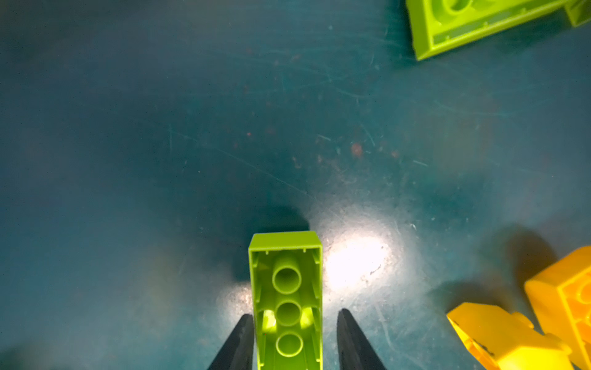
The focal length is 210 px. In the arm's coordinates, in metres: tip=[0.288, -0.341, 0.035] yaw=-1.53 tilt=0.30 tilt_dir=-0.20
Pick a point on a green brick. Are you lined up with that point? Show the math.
Green brick: pixel (286, 253)
Where the gripper would land: (292, 310)
Error right in the image ≈ -0.002 m
Error up in the image ≈ 0.023 m
Image right, in the arm's axes = (cos(yaw), sin(yaw)) = (cos(-1.53), sin(-1.53)) = (0.041, -0.999)
Image up, in the arm's axes = (-sin(yaw), cos(yaw)) = (0.999, 0.041)
Move = error right × image right + error up × image up = -0.002 × (0.041, -0.999) + 0.023 × (0.999, 0.041) = (0.023, 0.003) m
Goal = tip + move = (0.288, -0.341) + (0.023, 0.003) = (0.311, -0.338) m
Length of the move = √(0.023² + 0.003²) = 0.023 m
Lined up (within 0.02 m)? 0.023 ≥ 0.02, so no
